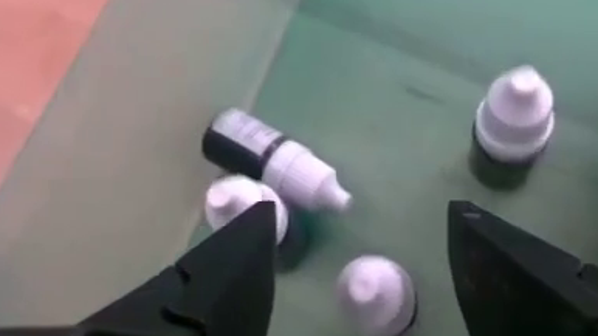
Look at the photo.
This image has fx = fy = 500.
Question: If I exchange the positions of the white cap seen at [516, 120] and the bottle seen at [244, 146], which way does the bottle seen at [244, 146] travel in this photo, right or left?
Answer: right

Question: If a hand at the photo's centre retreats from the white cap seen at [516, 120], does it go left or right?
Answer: left

